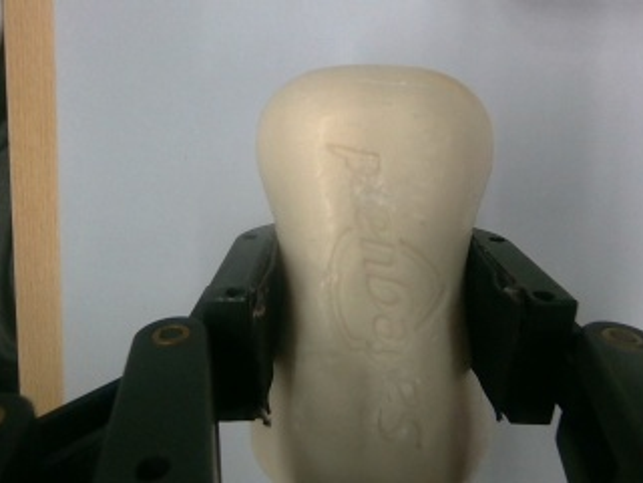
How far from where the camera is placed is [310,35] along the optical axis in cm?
16.6

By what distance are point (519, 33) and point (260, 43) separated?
0.10 meters

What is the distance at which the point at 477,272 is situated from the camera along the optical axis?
0.261ft

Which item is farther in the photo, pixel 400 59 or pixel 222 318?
pixel 400 59

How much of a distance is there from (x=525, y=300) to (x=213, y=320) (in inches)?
1.88

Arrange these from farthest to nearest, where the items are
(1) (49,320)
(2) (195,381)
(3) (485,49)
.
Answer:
(1) (49,320) → (3) (485,49) → (2) (195,381)

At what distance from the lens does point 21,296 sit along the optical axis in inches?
7.51

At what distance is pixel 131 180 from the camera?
171mm

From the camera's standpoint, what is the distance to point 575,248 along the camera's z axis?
0.556ft

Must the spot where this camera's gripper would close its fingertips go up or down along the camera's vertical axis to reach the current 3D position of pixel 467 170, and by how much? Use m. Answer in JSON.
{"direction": "up", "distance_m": 0.019}

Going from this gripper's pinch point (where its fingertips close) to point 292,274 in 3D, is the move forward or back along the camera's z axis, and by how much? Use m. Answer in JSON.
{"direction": "back", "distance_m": 0.037}

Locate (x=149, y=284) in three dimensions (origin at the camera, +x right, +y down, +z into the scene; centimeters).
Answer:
(-6.8, 1.7, 17.4)

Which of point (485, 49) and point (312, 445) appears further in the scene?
point (485, 49)

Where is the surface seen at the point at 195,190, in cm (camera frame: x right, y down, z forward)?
(-4.9, -2.0, 17.1)

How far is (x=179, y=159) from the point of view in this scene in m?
0.17

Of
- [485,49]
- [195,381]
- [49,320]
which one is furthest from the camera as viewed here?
[49,320]

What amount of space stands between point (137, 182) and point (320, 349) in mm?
129

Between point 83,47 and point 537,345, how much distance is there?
7.29 inches

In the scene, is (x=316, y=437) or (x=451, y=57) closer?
(x=316, y=437)

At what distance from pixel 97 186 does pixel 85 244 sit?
24 millimetres

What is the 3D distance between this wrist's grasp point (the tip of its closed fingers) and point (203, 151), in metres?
0.09

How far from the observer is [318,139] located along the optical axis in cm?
7.1

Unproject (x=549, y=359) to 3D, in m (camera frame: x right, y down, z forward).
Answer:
(0.035, 0.018, 0.067)

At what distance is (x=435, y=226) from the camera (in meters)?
0.07

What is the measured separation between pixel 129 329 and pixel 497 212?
153mm

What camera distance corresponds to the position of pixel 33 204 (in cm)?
18.9

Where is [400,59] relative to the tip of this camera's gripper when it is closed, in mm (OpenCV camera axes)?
(21, -76, 53)
